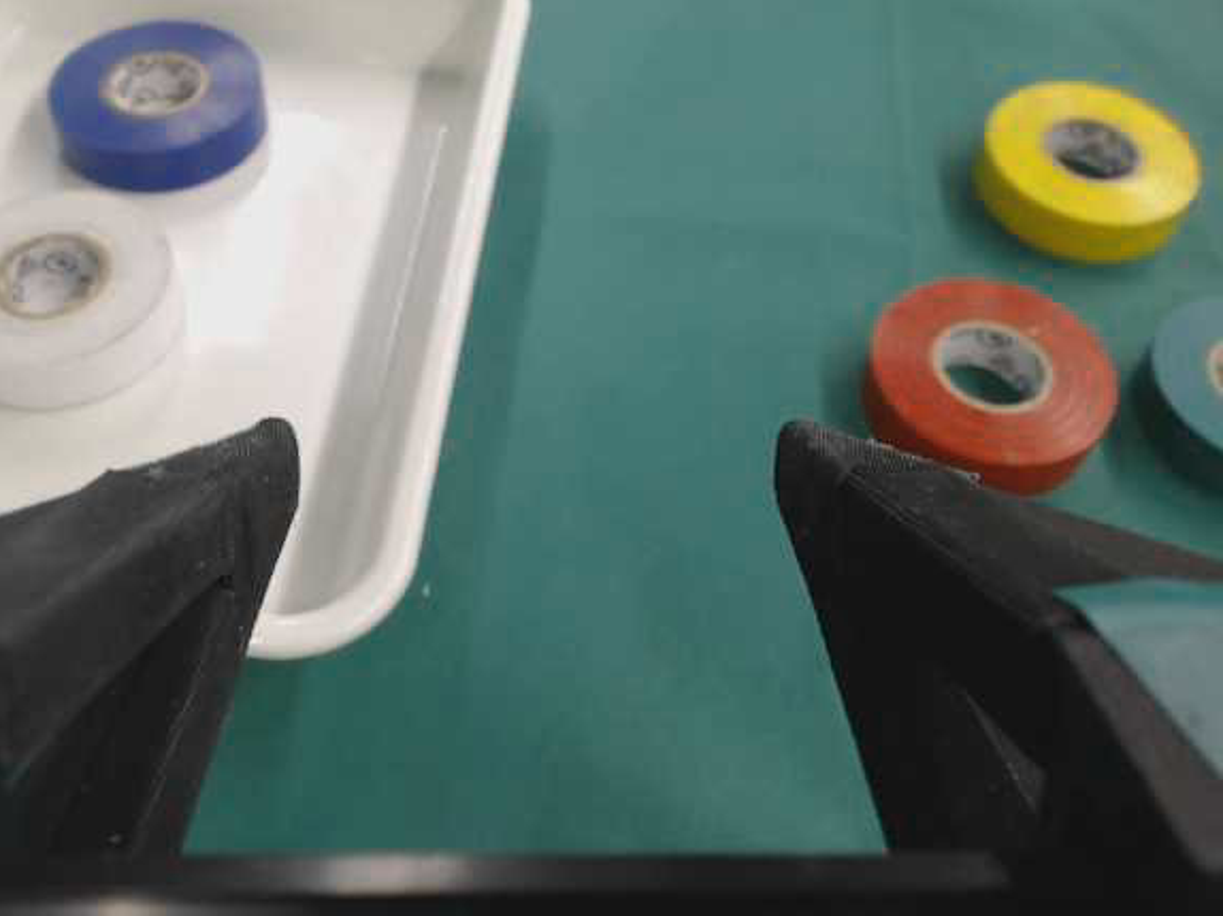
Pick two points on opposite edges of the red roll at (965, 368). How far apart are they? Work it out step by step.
Physical span ≈ 7.5 cm
Edge pixels: (872, 331), (1109, 426)
Span in pixels = √((1109 − 872)² + (426 − 331)²) = 255 px
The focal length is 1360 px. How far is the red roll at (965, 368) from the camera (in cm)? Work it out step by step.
Distance = focal length × physical span / span in pixels = 1360 × 7.5 / 255 = 40.0 cm
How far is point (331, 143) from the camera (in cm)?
49.9
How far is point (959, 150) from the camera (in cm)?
50.6
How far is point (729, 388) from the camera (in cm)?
43.3
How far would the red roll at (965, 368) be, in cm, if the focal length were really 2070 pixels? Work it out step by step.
Distance = focal length × physical span / span in pixels = 2070 × 7.5 / 255 = 60.9 cm
